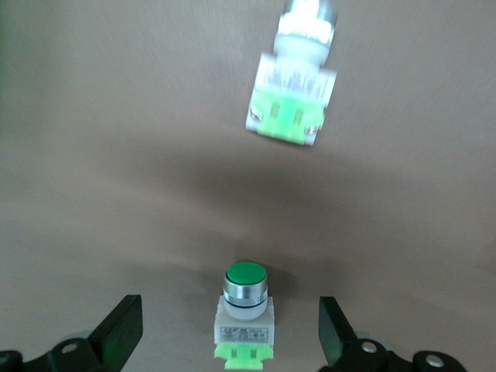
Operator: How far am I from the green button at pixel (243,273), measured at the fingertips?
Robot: about 29 millimeters
